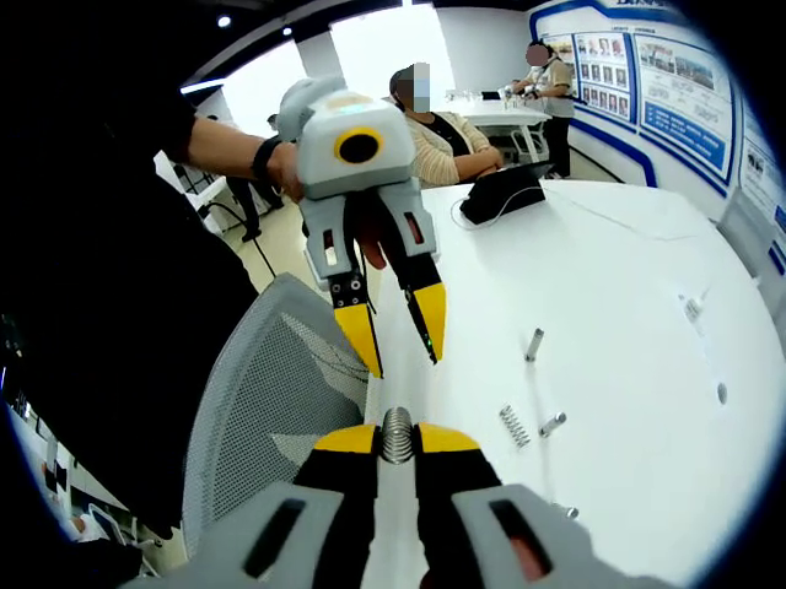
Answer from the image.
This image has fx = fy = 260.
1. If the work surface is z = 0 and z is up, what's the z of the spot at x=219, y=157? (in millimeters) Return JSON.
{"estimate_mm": 305}
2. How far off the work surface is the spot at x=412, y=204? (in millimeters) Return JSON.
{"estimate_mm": 223}
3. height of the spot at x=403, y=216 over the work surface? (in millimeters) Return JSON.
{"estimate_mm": 219}
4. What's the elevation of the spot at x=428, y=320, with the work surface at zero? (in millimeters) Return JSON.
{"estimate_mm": 181}
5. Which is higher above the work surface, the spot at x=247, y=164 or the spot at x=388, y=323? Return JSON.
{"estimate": "spot at x=247, y=164"}
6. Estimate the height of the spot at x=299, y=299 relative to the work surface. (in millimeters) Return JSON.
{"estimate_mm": 111}
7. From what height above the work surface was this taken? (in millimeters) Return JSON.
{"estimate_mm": 305}
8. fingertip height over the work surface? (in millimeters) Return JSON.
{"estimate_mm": 172}
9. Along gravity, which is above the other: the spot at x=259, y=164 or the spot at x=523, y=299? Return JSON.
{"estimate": "spot at x=259, y=164"}
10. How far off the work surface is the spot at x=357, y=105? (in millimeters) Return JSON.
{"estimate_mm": 299}
